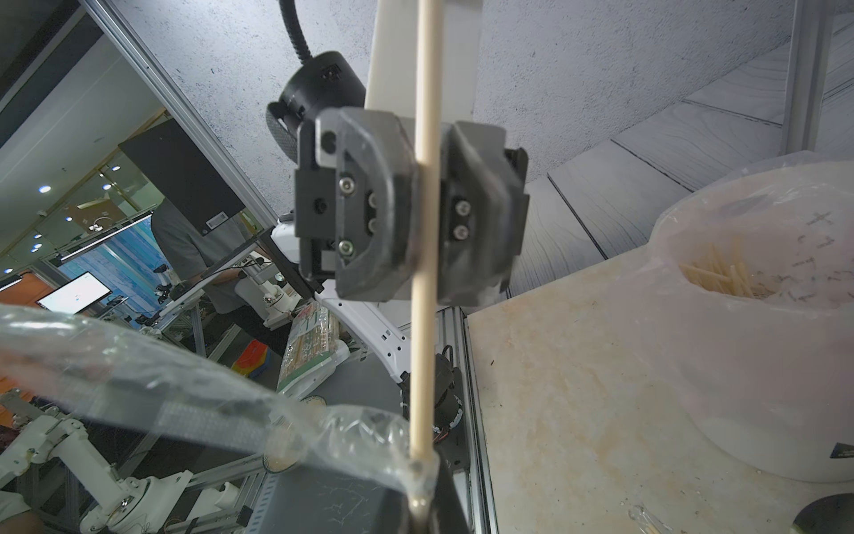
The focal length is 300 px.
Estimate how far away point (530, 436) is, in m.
0.461
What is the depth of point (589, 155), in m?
0.583
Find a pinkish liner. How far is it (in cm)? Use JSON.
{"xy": [763, 324], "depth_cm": 21.2}
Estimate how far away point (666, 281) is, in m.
0.264
